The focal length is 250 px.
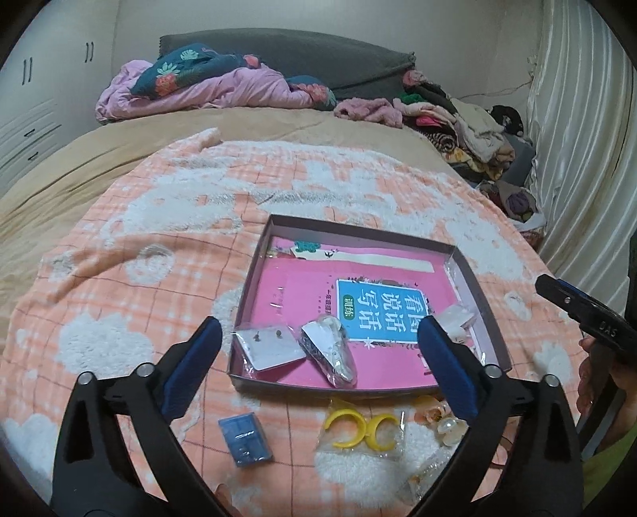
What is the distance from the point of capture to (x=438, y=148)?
4.492ft

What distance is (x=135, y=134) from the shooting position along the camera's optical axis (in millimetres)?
715

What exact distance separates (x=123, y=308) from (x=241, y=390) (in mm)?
173

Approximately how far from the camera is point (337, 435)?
171 millimetres

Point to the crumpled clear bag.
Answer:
(330, 350)

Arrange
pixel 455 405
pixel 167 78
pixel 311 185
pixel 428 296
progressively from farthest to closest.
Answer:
pixel 167 78 > pixel 311 185 > pixel 428 296 > pixel 455 405

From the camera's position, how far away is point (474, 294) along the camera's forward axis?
0.301 meters

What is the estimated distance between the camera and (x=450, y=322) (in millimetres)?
257

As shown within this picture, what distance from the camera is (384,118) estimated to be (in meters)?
1.264

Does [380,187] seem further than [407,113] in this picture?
No

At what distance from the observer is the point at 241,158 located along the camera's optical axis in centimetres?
55.4

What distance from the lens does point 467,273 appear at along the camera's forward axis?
32.5cm

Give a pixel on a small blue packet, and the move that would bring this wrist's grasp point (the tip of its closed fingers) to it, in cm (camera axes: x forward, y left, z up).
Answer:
(245,437), offset (1.1, 5.5, -10.6)

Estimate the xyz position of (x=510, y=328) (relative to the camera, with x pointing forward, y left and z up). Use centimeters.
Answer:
(28.2, -30.0, -11.7)

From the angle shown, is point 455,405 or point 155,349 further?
point 155,349

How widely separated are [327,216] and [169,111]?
4.135 feet

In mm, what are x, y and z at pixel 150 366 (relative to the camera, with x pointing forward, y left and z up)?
(64, 58, -39)

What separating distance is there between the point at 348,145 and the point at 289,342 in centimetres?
74.4

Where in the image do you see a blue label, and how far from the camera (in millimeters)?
(382,310), 279 millimeters

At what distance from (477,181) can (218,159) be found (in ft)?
5.662

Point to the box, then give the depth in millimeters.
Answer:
(254, 286), 269 millimeters
